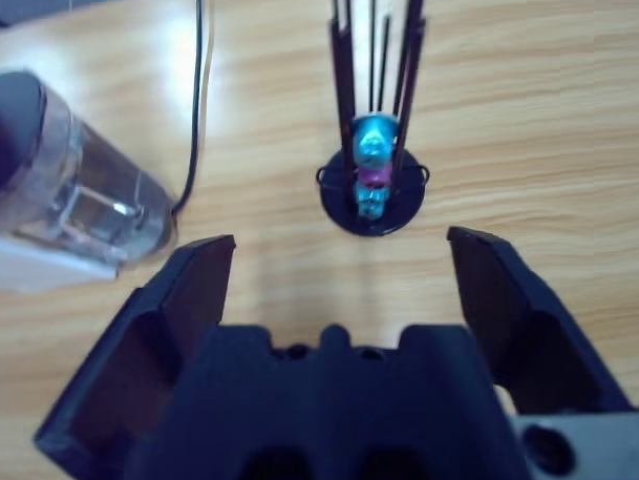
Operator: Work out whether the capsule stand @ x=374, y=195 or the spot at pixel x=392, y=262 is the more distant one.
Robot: The spot at pixel x=392, y=262
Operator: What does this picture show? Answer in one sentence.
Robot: A dark gripper faces a wooden surface with a black stand holding shiny coloured pieces and, to the left, a partly visible appliance.
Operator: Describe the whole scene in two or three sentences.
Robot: A dark stand with thin upright rods and shiny blue and pink pieces sits on a light wood-grain surface. A grey and dark appliance is partly visible at the left, with a dark cable near it. The dark jaws of a gripper fill the lower part of the view.
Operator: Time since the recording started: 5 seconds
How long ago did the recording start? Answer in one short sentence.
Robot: The recording started 5 seconds ago.
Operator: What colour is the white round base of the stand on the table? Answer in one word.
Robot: Black
